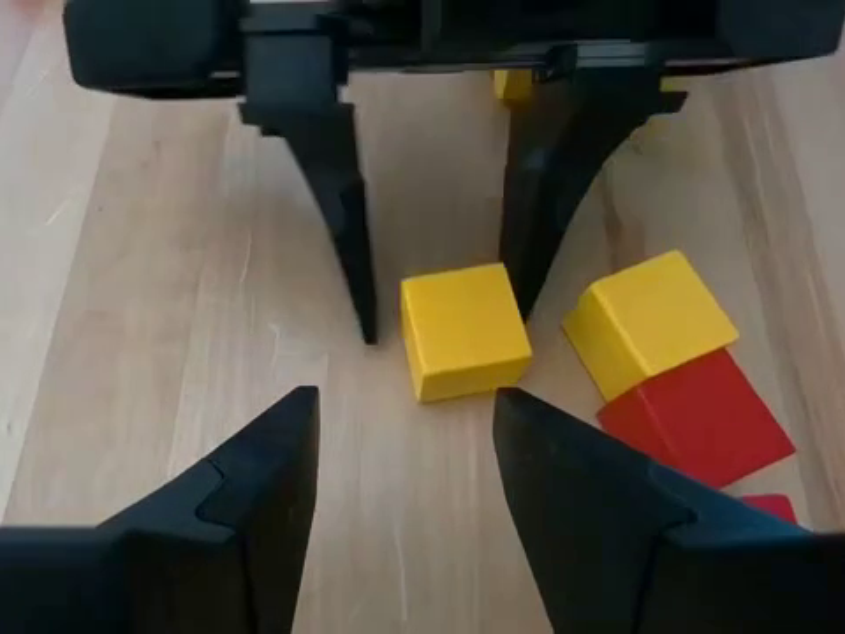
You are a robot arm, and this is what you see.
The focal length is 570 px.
Straight-line distance, gripper fingertips to the yellow block at (x=648, y=323)? Use m. 0.085
How far ahead of your fingertips is the yellow cube at (x=463, y=324), counting only the way the gripper faces? Use m. 0.051
need to line up on the yellow cube at (x=463, y=324), how much each way
Use m. 0.020 to the right, 0.001 up
Determine whether the gripper is lined up with the red block at (x=694, y=420) to a tolerance of 0.03 metres. no
